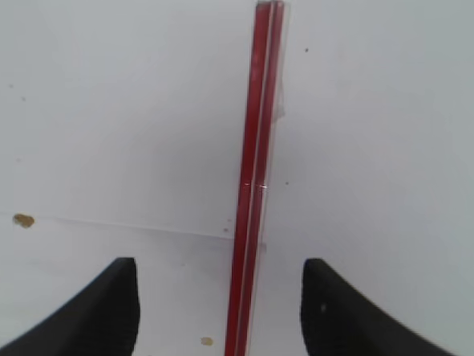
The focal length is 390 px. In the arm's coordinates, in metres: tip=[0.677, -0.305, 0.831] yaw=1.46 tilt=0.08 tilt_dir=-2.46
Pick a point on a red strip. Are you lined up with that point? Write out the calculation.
Red strip: pixel (255, 202)
Spot straight below the gripper: (227, 215)
Gap right in the picture ≈ 0.012 m
Gap up in the picture ≈ 0.006 m
Picture right, in the arm's axes = (cos(yaw), sin(yaw)) = (cos(1.46), sin(1.46)) = (0.111, 0.994)
Picture up, in the arm's axes = (-sin(yaw), cos(yaw)) = (-0.994, 0.111)
Move = gap right × picture right + gap up × picture up = 0.012 × (0.111, 0.994) + 0.006 × (-0.994, 0.111) = (-0.005, 0.013) m
New position = tip + move = (0.677, -0.305) + (-0.005, 0.013) = (0.672, -0.292) m
Length of the move = √((-0.005)² + 0.013²) = 0.014 m
Lined up (within 0.02 m)? 0.014 < 0.02, so yes
